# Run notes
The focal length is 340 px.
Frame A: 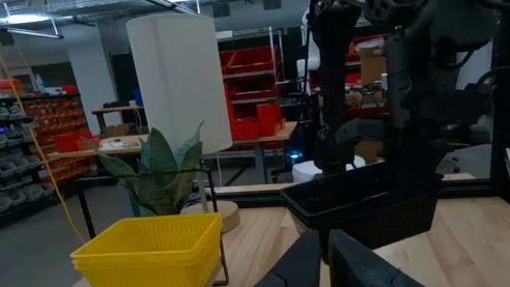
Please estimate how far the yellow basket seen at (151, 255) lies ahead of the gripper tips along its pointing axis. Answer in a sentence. The remaining forward travel before the fingers are even with the yellow basket seen at (151, 255) is 9.2 in.
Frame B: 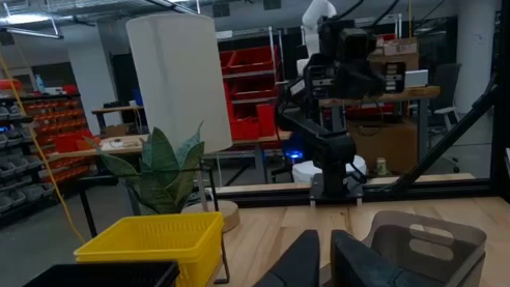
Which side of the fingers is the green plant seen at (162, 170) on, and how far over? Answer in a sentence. In the left-right direction, the green plant seen at (162, 170) is displaced from the claw by 8.2 in to the left.
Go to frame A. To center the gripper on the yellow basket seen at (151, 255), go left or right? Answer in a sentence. To grasp the yellow basket seen at (151, 255), the jaws have to slide left.
